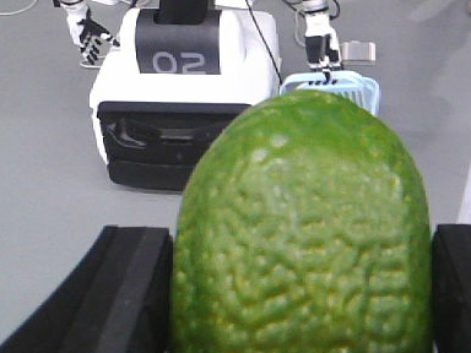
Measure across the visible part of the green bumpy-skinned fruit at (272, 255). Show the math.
Physical size ≈ 4.7 cm
Edge pixels: (173, 255), (429, 255)
Size in pixels = 429 − 173 = 256 px
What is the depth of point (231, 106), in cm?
150.8
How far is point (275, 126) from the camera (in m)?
0.115
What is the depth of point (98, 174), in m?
1.739
